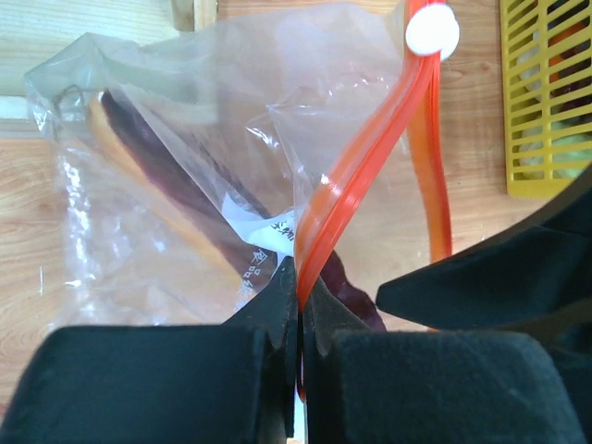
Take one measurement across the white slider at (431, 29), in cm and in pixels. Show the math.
True size ≈ 1.9 cm
Edge pixels: (408, 25), (459, 35)
Size in the image = √((459 − 408)² + (35 − 25)²) = 52 px
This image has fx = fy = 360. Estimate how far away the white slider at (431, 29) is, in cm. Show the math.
Depth = focal length × true size / size in the image = 360 × 1.9 / 52 = 13.2 cm
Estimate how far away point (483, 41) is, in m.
0.39
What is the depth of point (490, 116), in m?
0.40
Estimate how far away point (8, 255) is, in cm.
28.3
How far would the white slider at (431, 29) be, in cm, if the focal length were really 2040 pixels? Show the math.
Depth = focal length × true size / size in the image = 2040 × 1.9 / 52 = 74.5 cm
